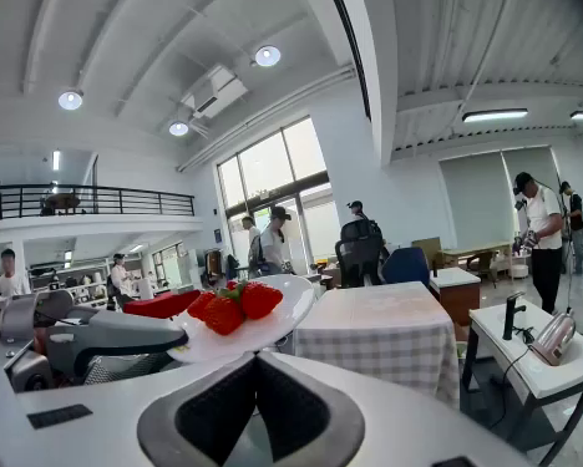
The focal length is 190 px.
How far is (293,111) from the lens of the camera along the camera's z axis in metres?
4.89

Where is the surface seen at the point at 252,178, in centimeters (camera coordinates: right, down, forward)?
(-119.2, -174.6, 577.7)

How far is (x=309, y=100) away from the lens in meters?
4.71

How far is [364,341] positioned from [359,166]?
4325 mm

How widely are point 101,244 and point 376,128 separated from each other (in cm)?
755.0

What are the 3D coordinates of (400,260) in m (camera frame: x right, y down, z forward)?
(0.989, 0.223, 1.618)

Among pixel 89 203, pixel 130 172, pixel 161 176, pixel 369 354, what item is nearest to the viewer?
pixel 369 354

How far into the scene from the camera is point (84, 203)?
123.01 inches

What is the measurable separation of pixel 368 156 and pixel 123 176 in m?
6.47

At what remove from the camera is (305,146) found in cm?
512.1

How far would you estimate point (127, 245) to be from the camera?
4.89 meters

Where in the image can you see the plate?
[275,315]

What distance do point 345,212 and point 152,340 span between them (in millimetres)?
4577

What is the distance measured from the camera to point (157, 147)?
17.141 feet

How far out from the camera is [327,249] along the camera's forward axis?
4925 mm

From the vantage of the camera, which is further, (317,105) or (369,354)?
(317,105)

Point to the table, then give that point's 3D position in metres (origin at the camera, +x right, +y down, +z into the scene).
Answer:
[384,326], at (0.356, 0.333, 0.627)

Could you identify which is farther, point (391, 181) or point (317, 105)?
point (317, 105)

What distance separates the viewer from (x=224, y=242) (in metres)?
5.62
